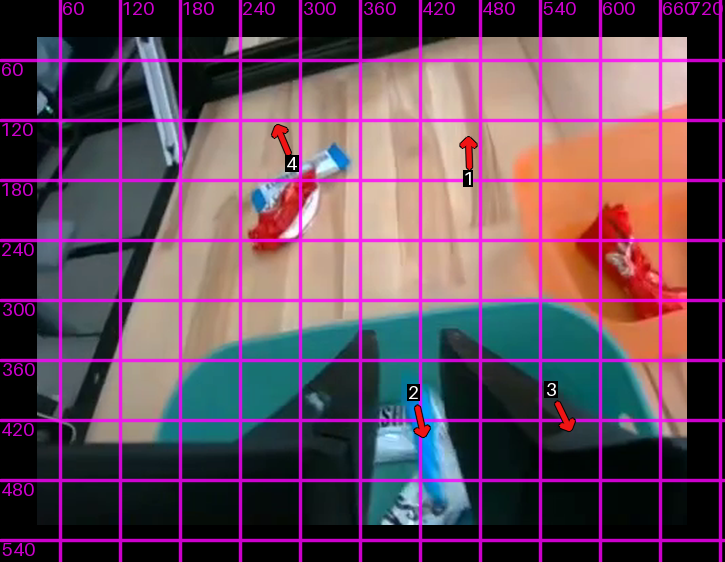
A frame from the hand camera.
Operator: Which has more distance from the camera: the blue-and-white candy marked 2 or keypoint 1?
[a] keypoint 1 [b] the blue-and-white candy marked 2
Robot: a
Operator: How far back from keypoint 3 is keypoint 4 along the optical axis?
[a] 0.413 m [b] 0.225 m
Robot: a
